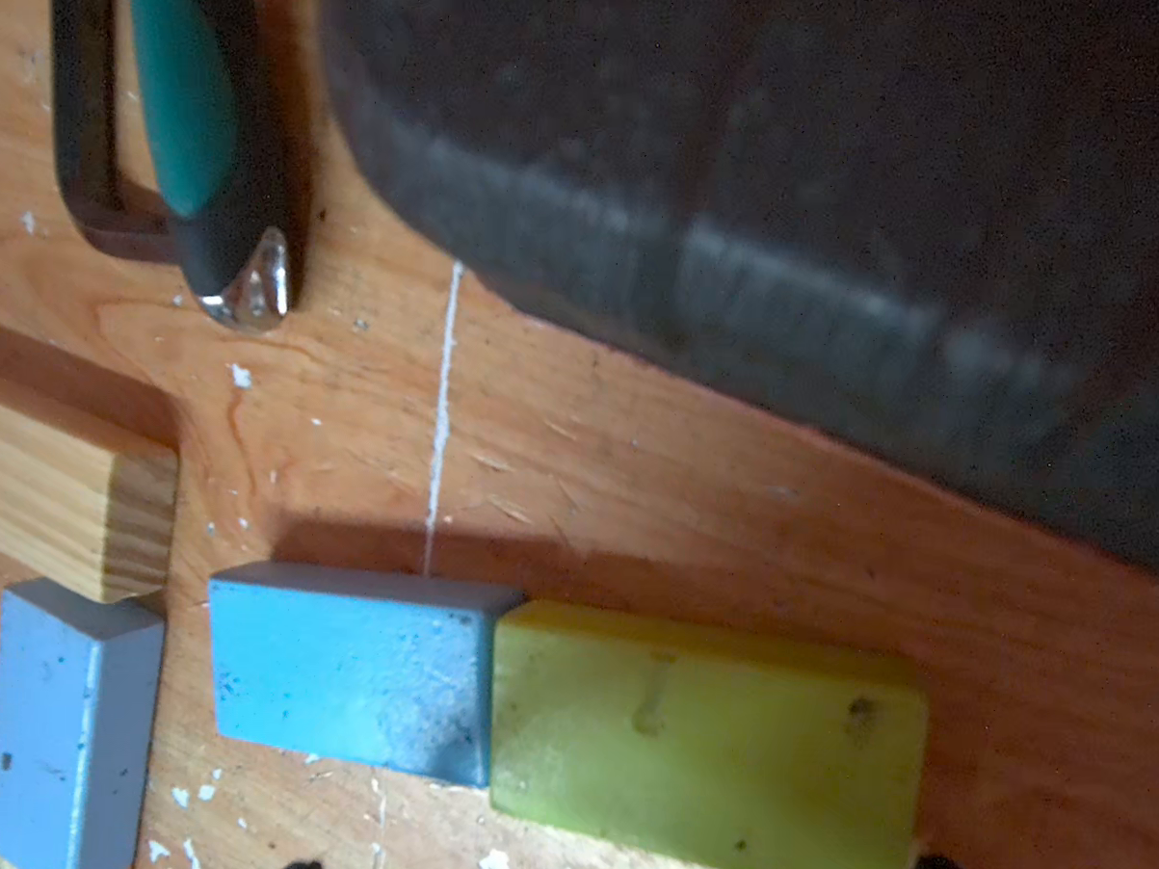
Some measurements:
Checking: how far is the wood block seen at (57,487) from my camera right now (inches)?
5.0in
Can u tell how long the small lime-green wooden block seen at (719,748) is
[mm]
61mm
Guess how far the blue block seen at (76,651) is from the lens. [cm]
13.1cm
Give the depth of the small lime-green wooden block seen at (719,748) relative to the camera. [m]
0.092m
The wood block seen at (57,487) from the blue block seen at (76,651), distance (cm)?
3.1cm
